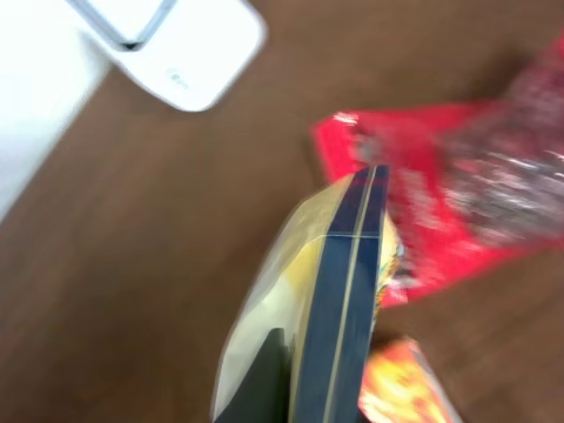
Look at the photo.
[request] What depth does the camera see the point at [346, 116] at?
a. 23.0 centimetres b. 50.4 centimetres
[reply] a
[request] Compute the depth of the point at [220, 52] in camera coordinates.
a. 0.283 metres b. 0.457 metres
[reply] a
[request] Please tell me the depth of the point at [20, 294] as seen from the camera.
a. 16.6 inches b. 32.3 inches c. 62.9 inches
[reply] a
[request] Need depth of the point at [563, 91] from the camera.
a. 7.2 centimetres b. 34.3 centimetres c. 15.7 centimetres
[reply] c
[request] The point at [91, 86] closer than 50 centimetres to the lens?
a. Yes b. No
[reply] a
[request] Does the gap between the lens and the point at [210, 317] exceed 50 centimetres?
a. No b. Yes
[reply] a
